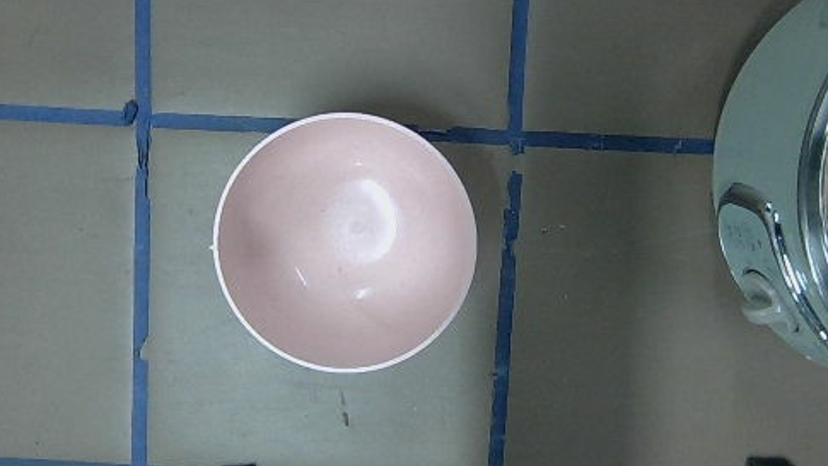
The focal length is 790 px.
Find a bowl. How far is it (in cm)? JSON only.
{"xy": [345, 222], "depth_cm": 50.8}
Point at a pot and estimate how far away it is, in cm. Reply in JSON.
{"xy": [823, 77], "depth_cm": 38.0}
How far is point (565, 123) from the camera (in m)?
0.507
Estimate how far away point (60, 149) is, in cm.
50.8
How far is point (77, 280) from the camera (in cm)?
51.8
